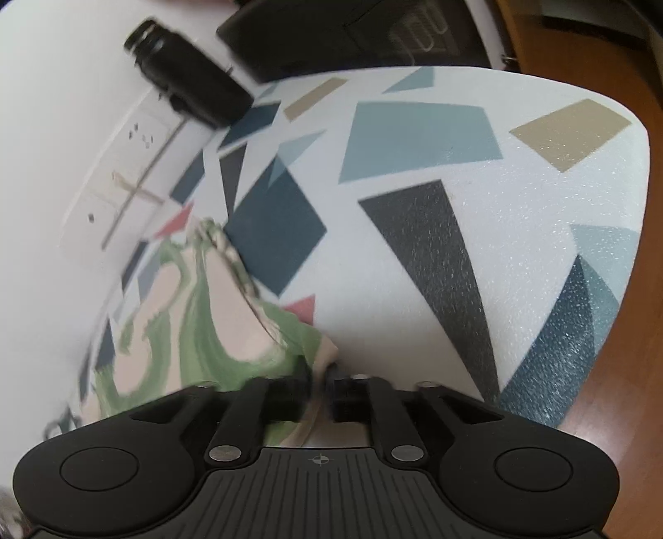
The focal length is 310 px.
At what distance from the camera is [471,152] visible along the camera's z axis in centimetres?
17.0

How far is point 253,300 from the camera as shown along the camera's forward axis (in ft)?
0.650

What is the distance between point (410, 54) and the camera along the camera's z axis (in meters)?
0.328

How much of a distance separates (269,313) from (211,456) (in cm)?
11.9

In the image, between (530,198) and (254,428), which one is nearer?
(254,428)

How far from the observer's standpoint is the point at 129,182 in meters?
0.460

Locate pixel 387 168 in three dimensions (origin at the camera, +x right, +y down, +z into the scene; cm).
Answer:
(4.9, -8.7, 20.8)

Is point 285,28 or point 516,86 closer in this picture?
point 516,86

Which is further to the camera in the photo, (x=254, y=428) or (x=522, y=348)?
(x=522, y=348)

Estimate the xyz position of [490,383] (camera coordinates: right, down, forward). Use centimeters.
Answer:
(7.7, 4.2, 11.9)

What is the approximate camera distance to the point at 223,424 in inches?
2.68

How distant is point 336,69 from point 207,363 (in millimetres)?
391

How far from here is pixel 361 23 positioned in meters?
0.260

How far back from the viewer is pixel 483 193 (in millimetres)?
156

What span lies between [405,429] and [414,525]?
29 mm

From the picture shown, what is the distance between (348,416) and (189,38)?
0.615 meters

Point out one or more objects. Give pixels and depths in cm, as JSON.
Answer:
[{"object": "garment", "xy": [199, 331], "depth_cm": 22.2}, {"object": "dark case", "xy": [352, 37], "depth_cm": 27.6}]

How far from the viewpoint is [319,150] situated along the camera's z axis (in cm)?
26.7
